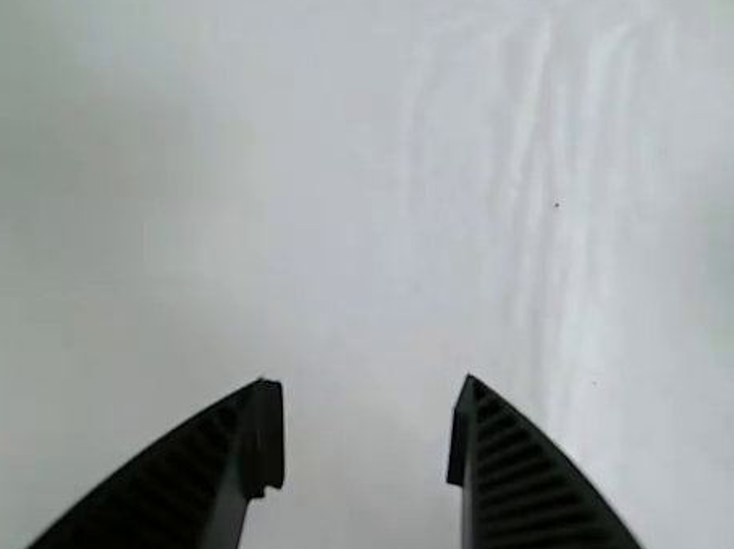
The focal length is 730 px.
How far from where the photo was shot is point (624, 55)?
21.9 cm

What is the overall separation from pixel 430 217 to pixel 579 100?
0.054 meters

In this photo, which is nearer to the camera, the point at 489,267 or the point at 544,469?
the point at 544,469

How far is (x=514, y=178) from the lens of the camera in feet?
0.748

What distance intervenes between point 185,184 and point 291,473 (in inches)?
4.16

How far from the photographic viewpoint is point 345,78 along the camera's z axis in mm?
227

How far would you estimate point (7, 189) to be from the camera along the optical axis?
0.242 meters

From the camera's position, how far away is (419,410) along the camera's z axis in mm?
246

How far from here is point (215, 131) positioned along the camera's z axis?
0.233 m

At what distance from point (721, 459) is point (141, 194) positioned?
203 mm

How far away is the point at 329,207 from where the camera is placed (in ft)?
0.769

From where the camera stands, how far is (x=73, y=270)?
0.805ft

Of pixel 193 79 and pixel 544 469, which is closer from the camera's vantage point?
pixel 544 469

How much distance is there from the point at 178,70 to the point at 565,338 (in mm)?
148

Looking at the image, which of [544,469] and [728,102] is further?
[728,102]

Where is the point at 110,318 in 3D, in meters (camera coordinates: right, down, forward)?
(-0.088, 0.015, 0.248)

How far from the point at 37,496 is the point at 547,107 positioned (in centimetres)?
22.2

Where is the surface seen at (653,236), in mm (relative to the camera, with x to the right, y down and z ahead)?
(85, -11, 228)

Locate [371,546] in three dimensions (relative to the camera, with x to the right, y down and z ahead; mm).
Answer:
(1, 95, 255)

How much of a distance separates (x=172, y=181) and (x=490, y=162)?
0.332ft

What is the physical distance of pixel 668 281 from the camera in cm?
23.1
